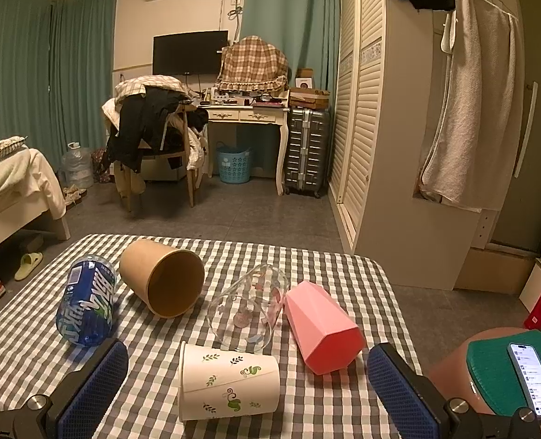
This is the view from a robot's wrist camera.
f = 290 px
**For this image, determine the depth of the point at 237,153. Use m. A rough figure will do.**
2.49

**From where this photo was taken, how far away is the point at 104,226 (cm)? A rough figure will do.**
169

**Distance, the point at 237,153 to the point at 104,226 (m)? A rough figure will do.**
1.29

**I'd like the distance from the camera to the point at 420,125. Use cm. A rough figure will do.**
101

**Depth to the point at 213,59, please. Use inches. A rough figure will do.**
93

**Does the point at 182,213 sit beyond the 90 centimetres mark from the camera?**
Yes.

